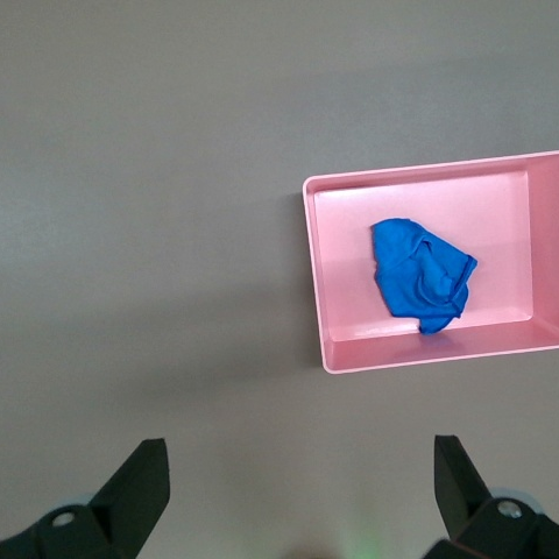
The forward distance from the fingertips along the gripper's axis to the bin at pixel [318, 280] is 440 millimetres.
